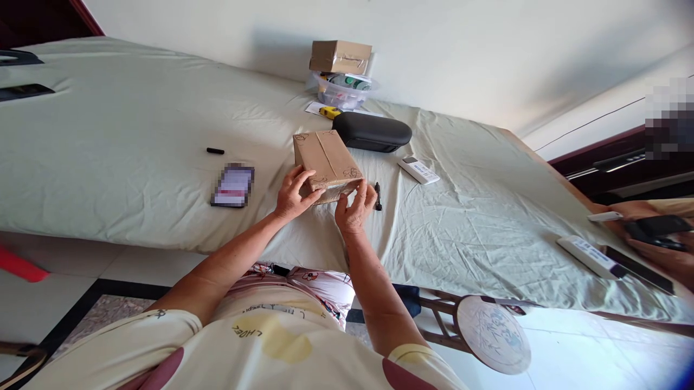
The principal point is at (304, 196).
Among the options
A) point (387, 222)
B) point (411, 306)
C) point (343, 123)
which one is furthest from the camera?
point (411, 306)

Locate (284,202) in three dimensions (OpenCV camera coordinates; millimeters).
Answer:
(-41, 17, 353)

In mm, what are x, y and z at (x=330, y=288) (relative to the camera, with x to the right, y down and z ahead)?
(67, 308, 429)

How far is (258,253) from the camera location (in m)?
0.345

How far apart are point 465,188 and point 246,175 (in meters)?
0.767

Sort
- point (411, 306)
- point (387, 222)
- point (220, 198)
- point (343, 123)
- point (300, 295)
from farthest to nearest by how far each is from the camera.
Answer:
point (411, 306)
point (343, 123)
point (387, 222)
point (220, 198)
point (300, 295)

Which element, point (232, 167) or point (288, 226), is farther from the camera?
point (232, 167)

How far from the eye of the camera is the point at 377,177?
571mm

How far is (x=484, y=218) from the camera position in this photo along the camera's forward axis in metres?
0.554

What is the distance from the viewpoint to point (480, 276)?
43.1 cm

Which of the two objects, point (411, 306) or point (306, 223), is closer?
point (306, 223)

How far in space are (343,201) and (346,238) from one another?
0.107 metres

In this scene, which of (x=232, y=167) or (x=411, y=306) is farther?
(x=411, y=306)

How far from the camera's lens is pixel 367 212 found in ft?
1.181

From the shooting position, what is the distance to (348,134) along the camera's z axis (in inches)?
22.95

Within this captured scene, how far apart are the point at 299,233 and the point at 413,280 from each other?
0.296 metres

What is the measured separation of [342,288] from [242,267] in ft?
0.906

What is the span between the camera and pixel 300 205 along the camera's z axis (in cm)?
35.6

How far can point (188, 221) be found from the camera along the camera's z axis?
385 millimetres

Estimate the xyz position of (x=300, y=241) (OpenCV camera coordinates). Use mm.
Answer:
(-9, 141, 397)

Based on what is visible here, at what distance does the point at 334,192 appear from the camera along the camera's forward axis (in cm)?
44.8

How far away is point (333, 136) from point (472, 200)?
0.585 meters

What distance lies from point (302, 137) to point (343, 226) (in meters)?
0.297
